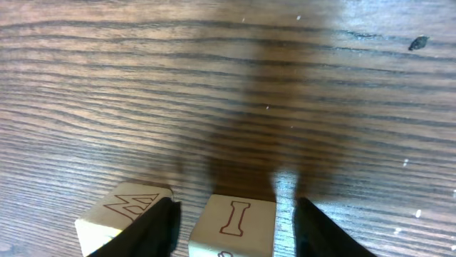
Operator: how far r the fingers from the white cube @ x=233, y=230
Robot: Around 1.0cm to the white cube @ x=233, y=230.
